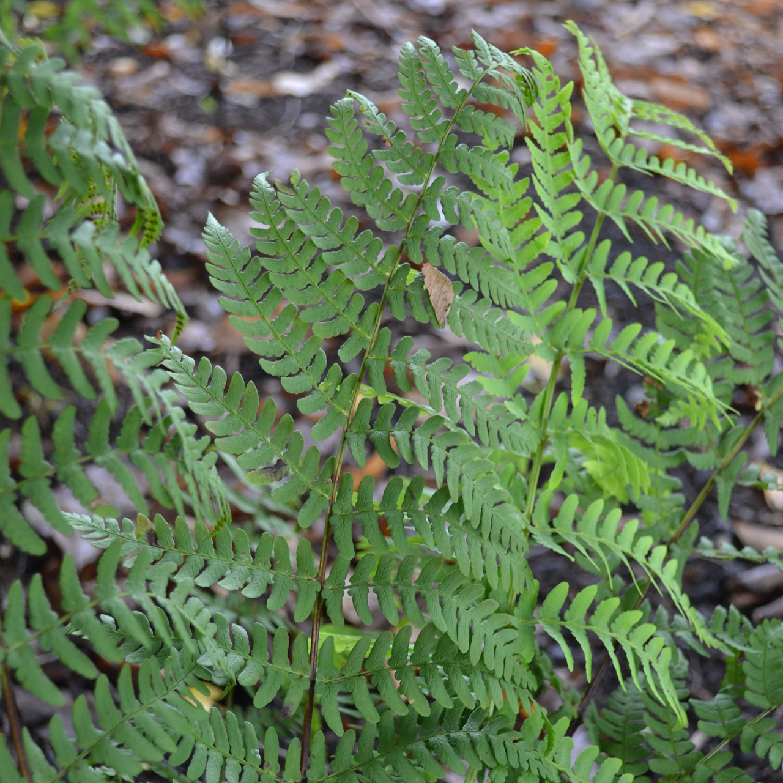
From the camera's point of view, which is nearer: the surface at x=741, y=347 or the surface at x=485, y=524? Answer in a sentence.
From the camera's viewpoint, the closer of the surface at x=741, y=347 and the surface at x=485, y=524 is the surface at x=485, y=524.
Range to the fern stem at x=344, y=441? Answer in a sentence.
The distance between the lens and the fern stem at x=344, y=441 is 25.3 inches.
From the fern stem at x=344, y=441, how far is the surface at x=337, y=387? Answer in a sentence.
The Euclidean distance from the fern stem at x=344, y=441 to the surface at x=337, y=387 measures 1.3 inches.
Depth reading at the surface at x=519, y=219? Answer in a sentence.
In this image, the depth of the surface at x=519, y=219 is roughly 28.5 inches.
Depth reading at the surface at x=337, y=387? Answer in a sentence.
From the lens, the surface at x=337, y=387 is about 25.6 inches away.
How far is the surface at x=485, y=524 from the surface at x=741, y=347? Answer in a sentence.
distance from the surface at x=485, y=524 to the surface at x=741, y=347 is roughly 11.7 inches
